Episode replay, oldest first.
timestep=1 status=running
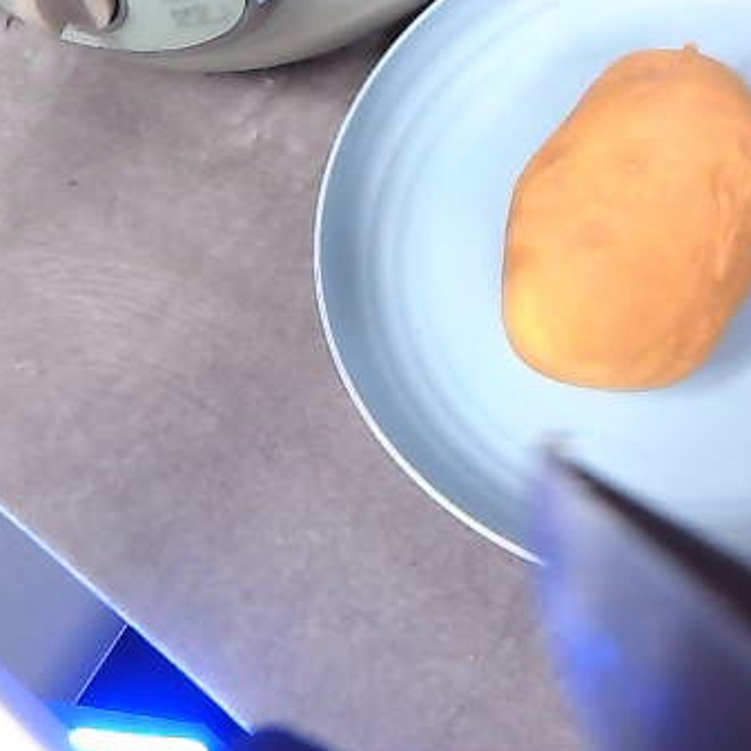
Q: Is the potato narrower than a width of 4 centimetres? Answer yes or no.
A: no
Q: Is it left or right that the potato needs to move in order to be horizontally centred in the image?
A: left
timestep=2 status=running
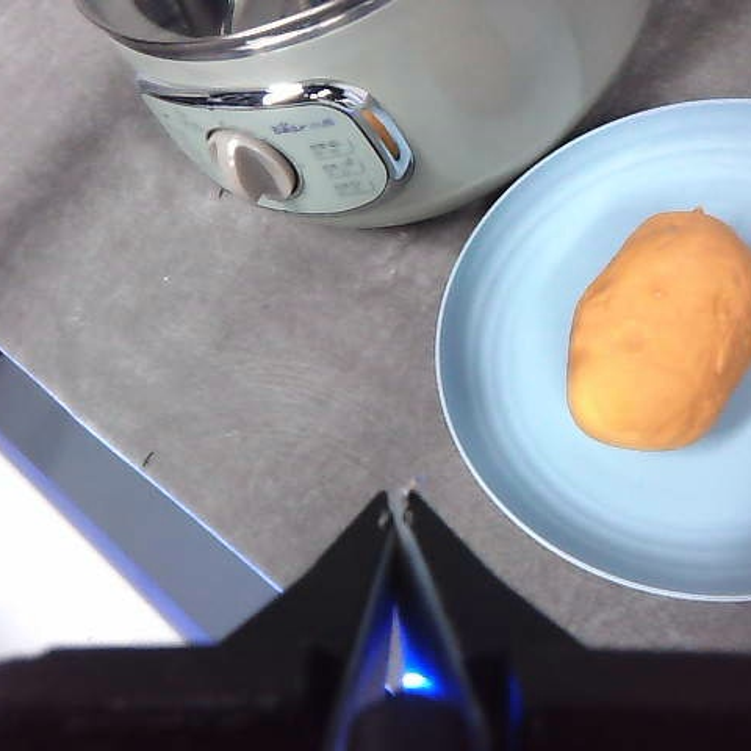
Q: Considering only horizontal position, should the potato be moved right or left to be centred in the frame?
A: left
